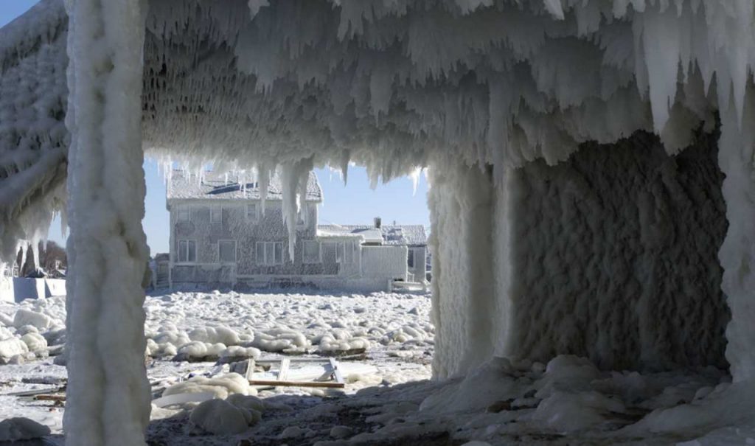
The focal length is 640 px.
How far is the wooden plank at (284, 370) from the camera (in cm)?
911.3
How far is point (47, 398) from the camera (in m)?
7.051
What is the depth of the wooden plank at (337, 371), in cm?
868.0
